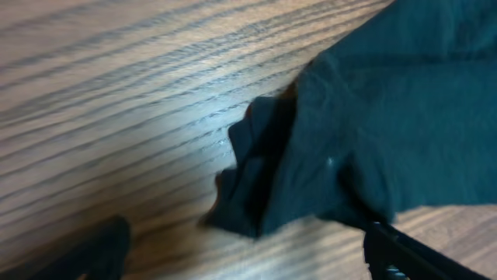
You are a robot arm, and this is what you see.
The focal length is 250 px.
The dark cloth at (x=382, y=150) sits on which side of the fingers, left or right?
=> Right.
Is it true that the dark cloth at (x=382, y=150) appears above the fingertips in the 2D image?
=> Yes.
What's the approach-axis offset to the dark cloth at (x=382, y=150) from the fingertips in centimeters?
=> Roughly 5.5 cm.
